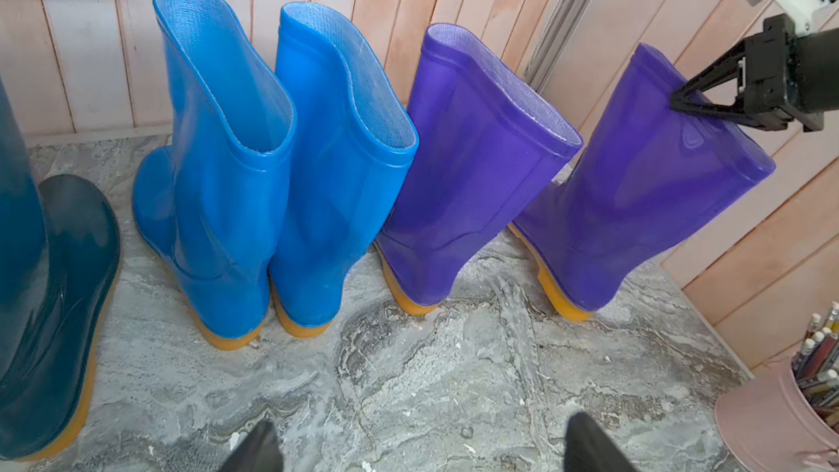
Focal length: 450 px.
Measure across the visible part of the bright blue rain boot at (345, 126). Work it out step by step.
Real size ≈ 23.2 cm
Opposite edges: (341, 299), (349, 21)
Apparent size = √((349 - 341)² + (299 - 21)²) = 278 px
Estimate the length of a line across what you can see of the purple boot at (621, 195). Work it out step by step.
Real size ≈ 26.3 cm
Opposite edges: (541, 280), (697, 117)
Apparent size = √((697 - 541)² + (280 - 117)²) = 226 px
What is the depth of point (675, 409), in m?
0.538
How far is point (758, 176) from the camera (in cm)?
37.9
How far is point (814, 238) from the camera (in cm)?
60.3
